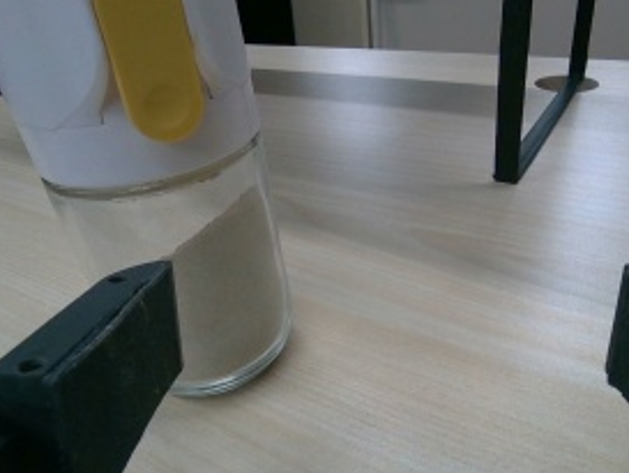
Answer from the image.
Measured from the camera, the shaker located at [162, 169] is twelve centimetres away.
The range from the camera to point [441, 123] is thirty-seven centimetres.
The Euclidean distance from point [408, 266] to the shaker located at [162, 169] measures thirteen centimetres.
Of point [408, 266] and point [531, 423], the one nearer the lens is point [531, 423].
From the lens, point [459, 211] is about twenty-six centimetres away.
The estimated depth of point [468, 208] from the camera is twenty-six centimetres.
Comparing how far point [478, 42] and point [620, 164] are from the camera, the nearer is point [620, 164].
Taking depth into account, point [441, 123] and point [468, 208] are thirteen centimetres apart.
